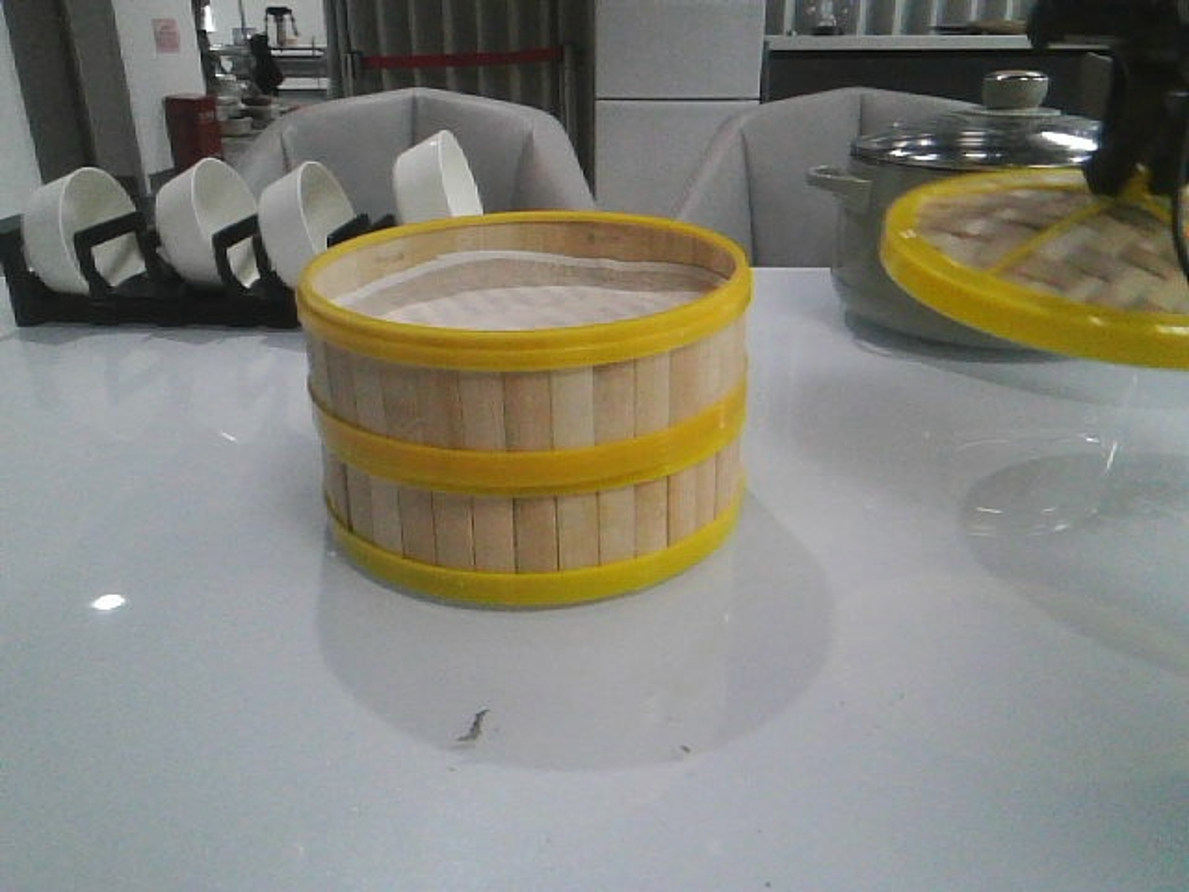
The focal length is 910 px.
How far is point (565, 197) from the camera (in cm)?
102.3
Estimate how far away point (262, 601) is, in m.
0.413
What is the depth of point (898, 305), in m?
0.692
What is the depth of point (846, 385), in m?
0.645
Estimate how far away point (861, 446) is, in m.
0.557
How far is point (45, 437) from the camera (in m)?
0.577
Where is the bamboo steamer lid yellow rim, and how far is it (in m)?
(1028, 255), 0.423 m
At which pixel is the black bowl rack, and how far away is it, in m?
(123, 275), 0.851 m
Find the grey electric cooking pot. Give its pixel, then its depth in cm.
(864, 281), 71.6 cm
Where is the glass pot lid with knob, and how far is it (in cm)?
(1015, 125), 70.0 cm
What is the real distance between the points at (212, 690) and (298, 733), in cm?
4.7
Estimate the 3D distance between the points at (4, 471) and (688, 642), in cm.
42.0
